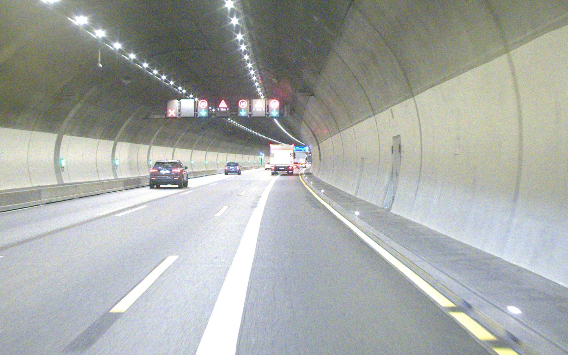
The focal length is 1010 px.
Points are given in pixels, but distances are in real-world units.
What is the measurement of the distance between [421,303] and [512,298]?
0.97m

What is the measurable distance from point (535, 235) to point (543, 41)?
254cm

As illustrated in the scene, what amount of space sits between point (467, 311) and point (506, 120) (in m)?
6.23

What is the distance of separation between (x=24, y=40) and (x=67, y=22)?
2050mm

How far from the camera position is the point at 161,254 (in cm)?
1638

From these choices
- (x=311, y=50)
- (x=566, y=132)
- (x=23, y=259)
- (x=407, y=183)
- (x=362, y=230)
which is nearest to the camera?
(x=566, y=132)

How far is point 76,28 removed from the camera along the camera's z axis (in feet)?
145

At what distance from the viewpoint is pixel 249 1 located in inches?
1519

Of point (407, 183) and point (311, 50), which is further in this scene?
point (311, 50)

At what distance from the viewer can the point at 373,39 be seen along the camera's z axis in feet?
89.4

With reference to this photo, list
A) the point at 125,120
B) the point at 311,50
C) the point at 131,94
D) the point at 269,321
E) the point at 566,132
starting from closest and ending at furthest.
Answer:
the point at 269,321, the point at 566,132, the point at 311,50, the point at 131,94, the point at 125,120

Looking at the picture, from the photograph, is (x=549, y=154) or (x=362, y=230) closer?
(x=549, y=154)

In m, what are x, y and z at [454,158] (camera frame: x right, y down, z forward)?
(3.56, -0.31, 20.91)

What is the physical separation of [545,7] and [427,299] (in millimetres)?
4032

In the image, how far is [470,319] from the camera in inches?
389

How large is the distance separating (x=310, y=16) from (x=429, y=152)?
34.9 feet

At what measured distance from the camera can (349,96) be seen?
43544mm

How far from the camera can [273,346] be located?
8484 millimetres

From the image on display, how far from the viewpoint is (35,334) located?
9087mm

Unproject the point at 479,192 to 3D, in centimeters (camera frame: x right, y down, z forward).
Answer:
(350, 32, 1792)

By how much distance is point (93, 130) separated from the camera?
6775 centimetres

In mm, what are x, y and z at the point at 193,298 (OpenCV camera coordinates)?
(-993, 1382, 11282)

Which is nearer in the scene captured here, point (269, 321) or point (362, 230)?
point (269, 321)
